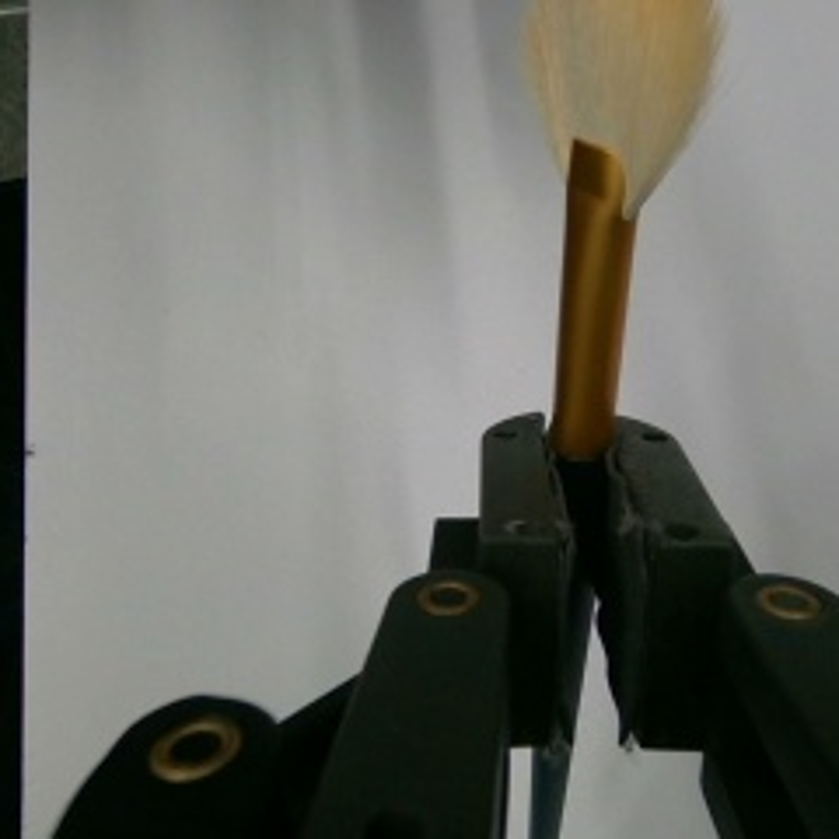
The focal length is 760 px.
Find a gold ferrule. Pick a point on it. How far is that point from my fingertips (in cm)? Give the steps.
Where the fingertips would meet: at (555, 463), depth ≈ 11.2 cm
Gold ferrule: at (596, 333), depth ≈ 9.2 cm
Forward = object depth - fingertip depth = 9.2 - 11.2 = -2.0 cm
Right of the fingertips ≈ 0.3 cm
Down from the fingertips ≈ -1.7 cm
Total distance = √(forward² + right² + down²) = √((-2.0)² + 0.3² + (-1.7)²) = 2.6 cm
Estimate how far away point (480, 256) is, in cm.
23.8
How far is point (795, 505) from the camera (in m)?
0.212
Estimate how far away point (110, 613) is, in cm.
21.2
